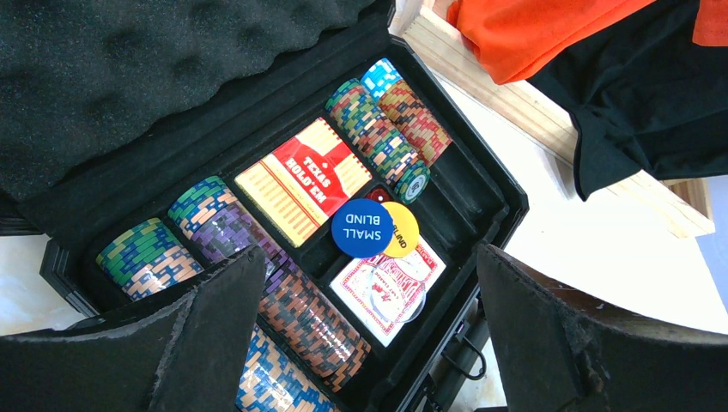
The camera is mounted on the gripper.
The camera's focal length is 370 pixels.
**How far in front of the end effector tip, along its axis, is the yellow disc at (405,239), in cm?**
9.5

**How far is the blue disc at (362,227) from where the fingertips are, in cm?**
14.1

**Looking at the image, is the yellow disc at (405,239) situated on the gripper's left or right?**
right

